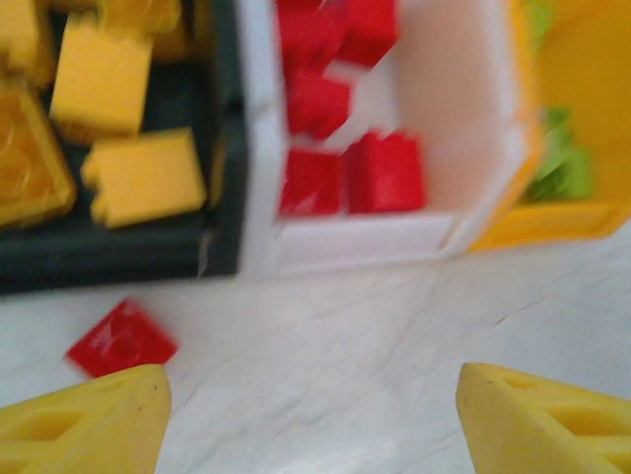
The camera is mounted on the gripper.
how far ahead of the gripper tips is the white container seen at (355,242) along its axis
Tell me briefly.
The white container seen at (355,242) is 9.3 cm ahead.
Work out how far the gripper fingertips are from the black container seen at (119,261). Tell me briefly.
9.4 cm, roughly.
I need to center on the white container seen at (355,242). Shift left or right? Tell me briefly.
Confirmed: right.
